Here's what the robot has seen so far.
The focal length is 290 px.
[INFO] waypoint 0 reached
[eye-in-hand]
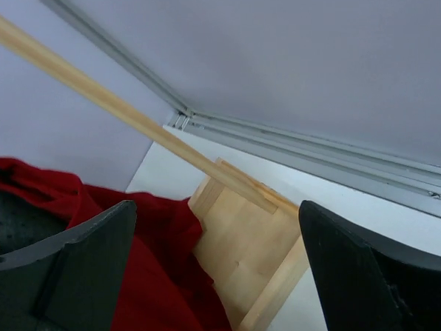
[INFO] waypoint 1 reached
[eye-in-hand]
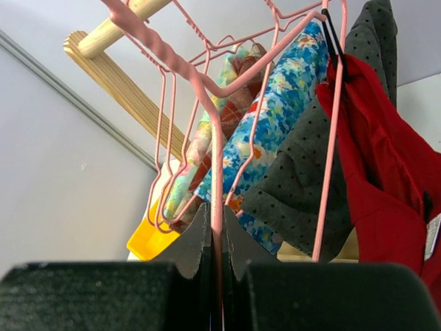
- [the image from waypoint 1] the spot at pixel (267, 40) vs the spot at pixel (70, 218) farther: the spot at pixel (70, 218)
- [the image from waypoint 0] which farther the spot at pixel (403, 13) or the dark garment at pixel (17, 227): the dark garment at pixel (17, 227)
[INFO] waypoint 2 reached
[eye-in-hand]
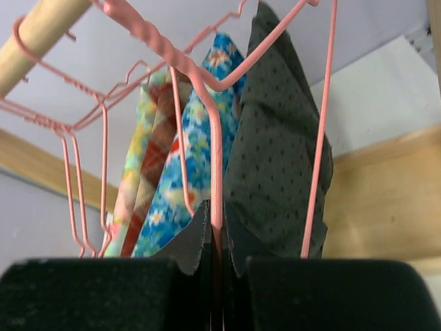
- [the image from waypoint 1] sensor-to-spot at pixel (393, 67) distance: 16.1 in
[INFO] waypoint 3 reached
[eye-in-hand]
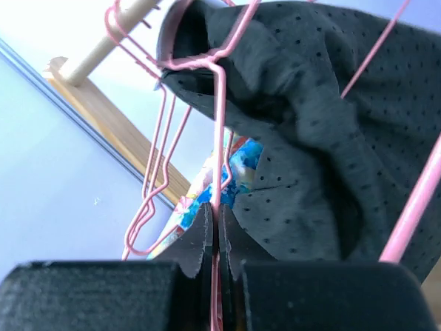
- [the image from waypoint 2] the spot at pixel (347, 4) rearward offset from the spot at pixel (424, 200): 5.0 in
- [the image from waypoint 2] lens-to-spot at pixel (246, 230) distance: 4.0 in
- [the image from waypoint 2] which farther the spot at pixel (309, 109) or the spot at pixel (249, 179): the spot at pixel (309, 109)
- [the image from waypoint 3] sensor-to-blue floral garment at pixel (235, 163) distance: 12.8 in
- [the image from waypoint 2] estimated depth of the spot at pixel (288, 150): 14.4 in
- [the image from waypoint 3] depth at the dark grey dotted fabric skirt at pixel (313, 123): 8.8 in
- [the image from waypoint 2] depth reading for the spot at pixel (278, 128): 14.2 in
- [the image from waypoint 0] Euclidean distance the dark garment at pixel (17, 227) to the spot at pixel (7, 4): 16.9 in
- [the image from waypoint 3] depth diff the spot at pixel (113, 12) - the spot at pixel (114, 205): -28.9 in
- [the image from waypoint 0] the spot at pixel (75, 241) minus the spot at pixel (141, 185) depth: -25.9 in
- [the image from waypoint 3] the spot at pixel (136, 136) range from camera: 16.7 in
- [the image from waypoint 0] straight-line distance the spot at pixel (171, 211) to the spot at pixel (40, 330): 17.5 in
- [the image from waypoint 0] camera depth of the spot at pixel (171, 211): 20.2 in
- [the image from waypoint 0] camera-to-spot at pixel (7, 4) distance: 20.0 in
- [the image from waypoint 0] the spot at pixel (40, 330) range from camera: 2.8 in
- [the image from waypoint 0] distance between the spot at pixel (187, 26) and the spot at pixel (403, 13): 11.2 in
